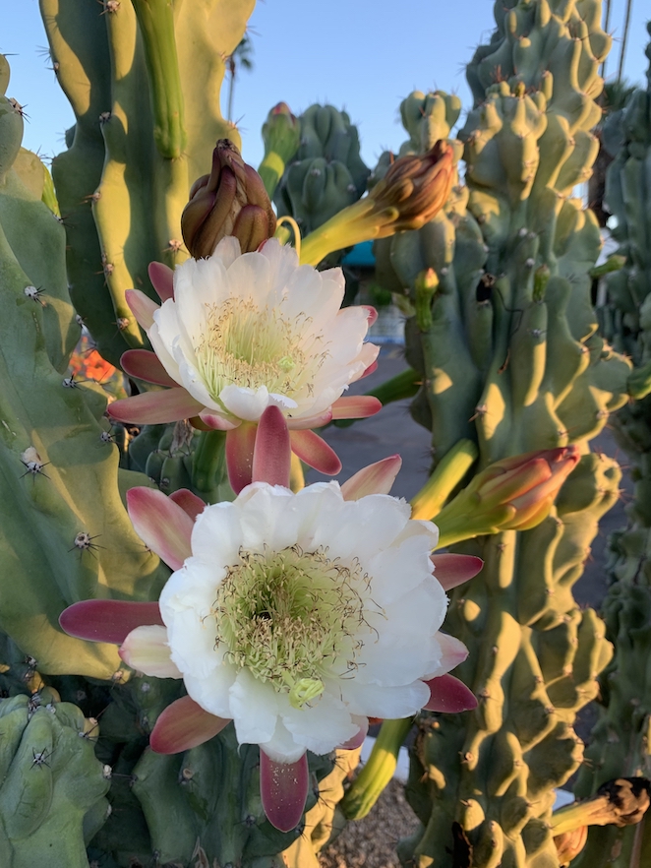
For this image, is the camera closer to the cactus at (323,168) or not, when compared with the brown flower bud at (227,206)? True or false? false
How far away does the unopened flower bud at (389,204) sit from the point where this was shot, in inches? 18.0 inches
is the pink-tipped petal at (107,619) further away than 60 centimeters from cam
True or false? false
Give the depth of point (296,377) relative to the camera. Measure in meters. 0.339 meters
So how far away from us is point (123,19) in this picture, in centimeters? 41.6 centimeters
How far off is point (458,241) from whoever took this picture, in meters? 0.599 meters
